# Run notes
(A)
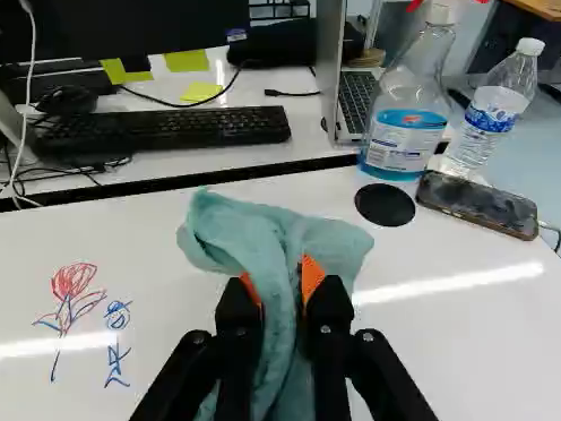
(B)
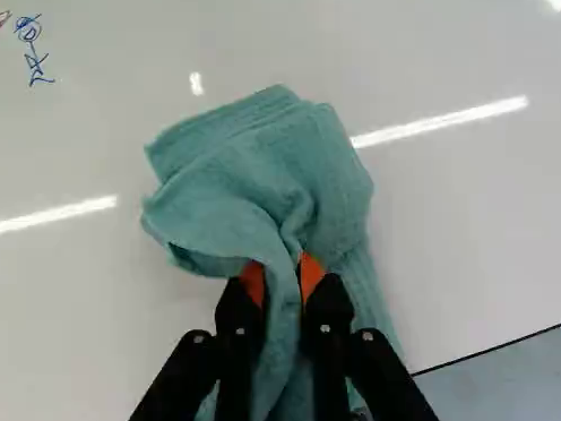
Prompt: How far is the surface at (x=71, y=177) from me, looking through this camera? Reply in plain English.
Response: That's 9.1 in.

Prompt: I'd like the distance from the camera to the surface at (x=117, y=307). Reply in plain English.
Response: Depth: 7.9 in.

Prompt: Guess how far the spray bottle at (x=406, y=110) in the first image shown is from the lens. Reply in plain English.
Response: Maybe 14.4 in.

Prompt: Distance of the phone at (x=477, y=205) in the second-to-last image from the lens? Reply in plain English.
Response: About 15.7 in from the camera.

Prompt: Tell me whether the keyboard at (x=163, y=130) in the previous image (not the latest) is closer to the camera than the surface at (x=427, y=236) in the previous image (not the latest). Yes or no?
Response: No.

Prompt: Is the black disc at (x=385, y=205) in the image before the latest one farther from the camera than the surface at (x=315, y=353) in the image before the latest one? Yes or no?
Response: Yes.

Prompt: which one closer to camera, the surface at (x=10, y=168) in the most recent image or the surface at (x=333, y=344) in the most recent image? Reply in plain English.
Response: That would be the surface at (x=333, y=344) in the most recent image.

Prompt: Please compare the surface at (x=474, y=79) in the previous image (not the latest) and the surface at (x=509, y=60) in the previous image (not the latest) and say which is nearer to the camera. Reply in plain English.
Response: The surface at (x=509, y=60) in the previous image (not the latest) is closest.

